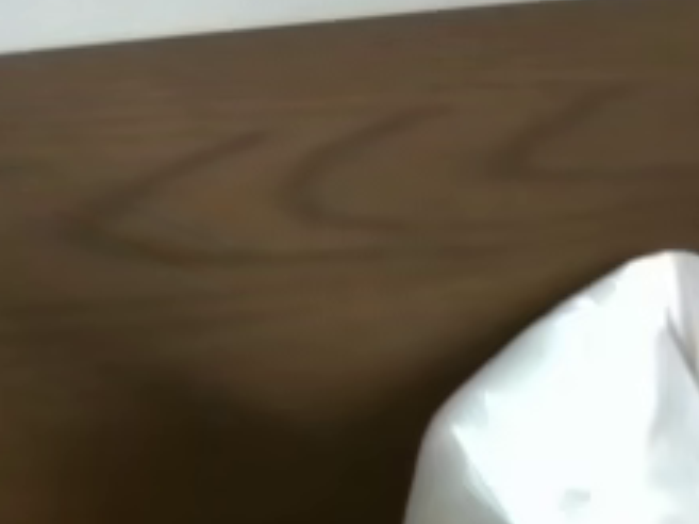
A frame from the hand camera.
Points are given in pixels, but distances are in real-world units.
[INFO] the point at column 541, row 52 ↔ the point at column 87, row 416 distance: 12.1 inches
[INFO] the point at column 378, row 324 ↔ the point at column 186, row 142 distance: 4.8 inches
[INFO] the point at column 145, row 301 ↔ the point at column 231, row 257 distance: 1.7 inches
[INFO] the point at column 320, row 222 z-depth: 18.5 inches
